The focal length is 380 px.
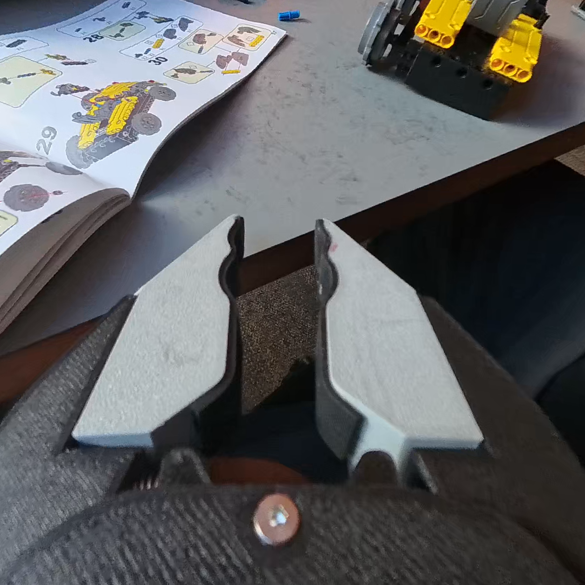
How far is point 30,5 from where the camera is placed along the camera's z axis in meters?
0.23

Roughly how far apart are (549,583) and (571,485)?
0.058 feet

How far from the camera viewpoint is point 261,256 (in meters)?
0.16

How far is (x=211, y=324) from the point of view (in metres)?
0.09

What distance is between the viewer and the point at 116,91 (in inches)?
7.01

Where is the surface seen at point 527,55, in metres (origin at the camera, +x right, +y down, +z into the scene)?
(0.138, -0.142, 0.212)

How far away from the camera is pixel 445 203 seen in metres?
0.22

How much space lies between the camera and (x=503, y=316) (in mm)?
325

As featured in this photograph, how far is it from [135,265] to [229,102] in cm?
11.8

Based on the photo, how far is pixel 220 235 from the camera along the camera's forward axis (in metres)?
0.12

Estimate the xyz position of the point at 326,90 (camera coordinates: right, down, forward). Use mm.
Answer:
(21, -129, 224)

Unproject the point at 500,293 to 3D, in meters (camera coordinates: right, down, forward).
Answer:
(0.181, -0.003, 0.336)

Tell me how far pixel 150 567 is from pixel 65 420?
31 millimetres

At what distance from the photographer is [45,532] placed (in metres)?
0.05

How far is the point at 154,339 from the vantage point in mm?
82

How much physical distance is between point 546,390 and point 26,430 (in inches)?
11.31
